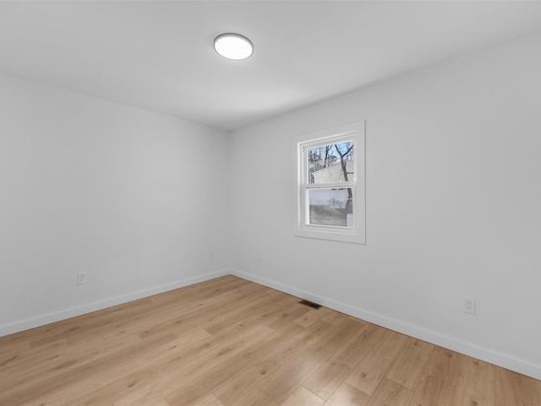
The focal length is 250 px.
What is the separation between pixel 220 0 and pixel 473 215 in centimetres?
239

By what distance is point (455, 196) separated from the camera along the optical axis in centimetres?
205

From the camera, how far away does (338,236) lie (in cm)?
283

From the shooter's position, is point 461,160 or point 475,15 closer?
point 475,15

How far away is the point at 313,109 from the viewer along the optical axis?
3.08m

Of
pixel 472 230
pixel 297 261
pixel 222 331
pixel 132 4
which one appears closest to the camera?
pixel 132 4

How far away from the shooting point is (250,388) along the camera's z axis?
1682mm

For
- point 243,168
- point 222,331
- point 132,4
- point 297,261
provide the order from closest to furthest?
1. point 132,4
2. point 222,331
3. point 297,261
4. point 243,168

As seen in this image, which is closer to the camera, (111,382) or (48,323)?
(111,382)

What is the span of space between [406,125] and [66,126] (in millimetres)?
3526

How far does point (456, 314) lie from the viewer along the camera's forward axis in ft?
6.67

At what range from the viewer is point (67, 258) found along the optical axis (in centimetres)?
274

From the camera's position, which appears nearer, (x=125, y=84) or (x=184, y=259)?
(x=125, y=84)

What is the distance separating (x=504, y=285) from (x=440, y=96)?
1.61 metres

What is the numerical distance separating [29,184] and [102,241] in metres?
0.88

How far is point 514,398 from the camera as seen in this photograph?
5.01ft

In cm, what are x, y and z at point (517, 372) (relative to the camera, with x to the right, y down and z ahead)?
(181, 124, 176)

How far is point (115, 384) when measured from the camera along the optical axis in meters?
1.74

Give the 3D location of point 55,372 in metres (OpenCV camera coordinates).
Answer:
(-1.59, 1.26, 1.89)

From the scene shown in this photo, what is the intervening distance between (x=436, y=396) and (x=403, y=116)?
2224 mm

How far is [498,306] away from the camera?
185 cm

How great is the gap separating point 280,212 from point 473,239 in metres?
2.17

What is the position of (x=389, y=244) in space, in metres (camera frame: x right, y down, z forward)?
(1.19, 0.42, 2.44)
